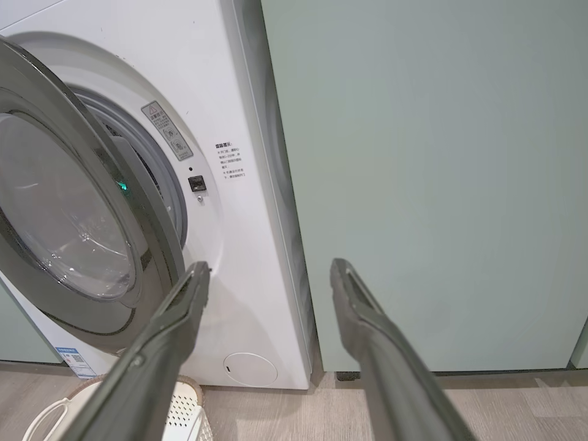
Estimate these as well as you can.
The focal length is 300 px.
Give the depth of the spot at pixel 524,341 relative to the camera. (Unit: meters) -> It's 0.504 m away.
Give me the depth of the spot at pixel 528,356. (Unit: meters) -> Approximately 0.521 m.
Along the viewing direction, how far away is the spot at pixel 376,235? (Unit: meters) -> I'd estimate 0.429 m.
What's the length of the vector from the spot at pixel 541,296 to the spot at pixel 13,366? (Unit: meters) -> Around 1.358 m.
distance the spot at pixel 225,239 and the spot at pixel 376,235
(Unit: meters) -> Approximately 0.218 m.
How far from the camera would you say the spot at pixel 13,366 is? (Unit: meters) -> 0.841 m.
